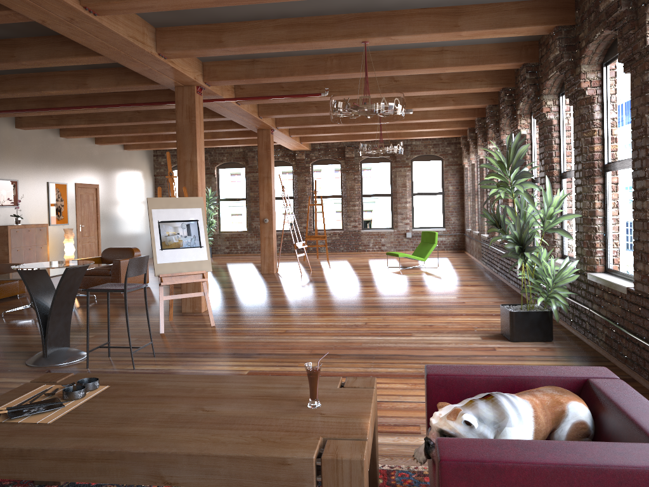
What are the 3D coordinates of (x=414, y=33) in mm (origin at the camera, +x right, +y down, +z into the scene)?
(915, -1873, 5731)

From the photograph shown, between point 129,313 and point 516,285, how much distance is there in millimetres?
5853

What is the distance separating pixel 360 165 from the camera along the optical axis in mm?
16674

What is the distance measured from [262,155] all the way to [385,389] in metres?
8.34

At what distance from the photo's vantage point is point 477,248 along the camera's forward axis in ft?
44.1

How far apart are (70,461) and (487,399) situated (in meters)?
1.58

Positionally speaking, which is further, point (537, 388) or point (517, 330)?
point (517, 330)

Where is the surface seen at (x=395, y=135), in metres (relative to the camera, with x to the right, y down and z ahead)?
(1.84, -2.12, 14.48)

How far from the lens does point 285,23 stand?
590 cm

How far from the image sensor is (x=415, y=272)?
1149cm

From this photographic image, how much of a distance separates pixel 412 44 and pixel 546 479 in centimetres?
605

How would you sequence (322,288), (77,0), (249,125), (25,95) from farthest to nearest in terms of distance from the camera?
(249,125), (322,288), (25,95), (77,0)

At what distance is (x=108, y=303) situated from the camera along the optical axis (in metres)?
5.40

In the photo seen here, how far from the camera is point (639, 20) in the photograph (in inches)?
160

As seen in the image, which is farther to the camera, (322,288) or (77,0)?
(322,288)

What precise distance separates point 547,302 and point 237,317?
3.77 m

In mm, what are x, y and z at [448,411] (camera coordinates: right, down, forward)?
(488, 762, 2211)

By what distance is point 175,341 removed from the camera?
19.7 feet

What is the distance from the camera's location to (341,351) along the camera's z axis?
213 inches

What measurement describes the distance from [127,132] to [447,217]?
9.02 m

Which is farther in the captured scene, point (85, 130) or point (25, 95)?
point (85, 130)

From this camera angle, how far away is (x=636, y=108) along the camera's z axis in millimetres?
4253

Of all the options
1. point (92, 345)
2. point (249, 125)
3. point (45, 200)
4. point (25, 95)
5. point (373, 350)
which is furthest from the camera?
point (45, 200)
